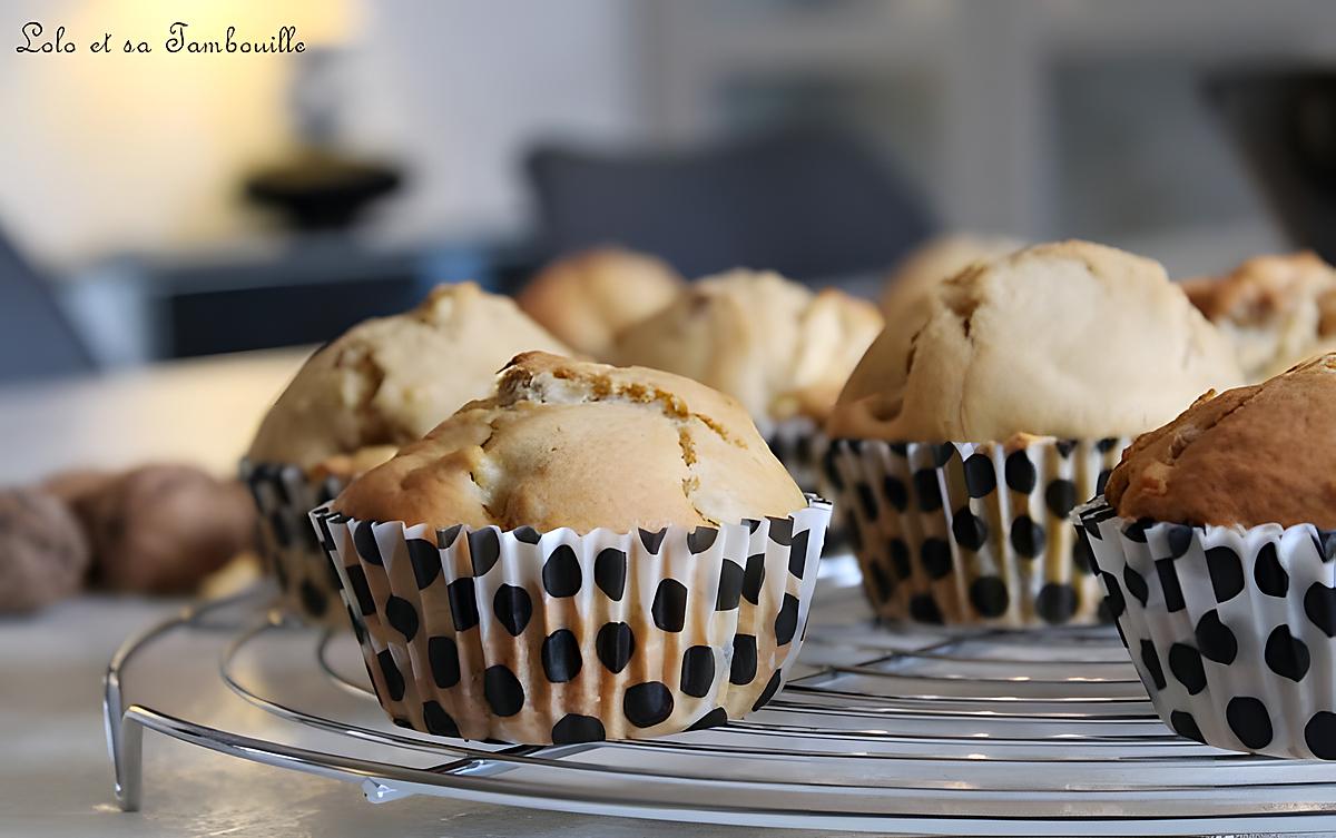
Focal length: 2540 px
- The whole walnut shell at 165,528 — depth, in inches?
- About 19.5 in
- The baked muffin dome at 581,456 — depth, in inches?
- About 14.2 in
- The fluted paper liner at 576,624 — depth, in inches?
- About 14.2 in
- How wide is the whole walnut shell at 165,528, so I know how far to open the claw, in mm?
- About 33 mm
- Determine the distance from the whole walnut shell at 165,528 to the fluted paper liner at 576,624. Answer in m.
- About 0.159 m
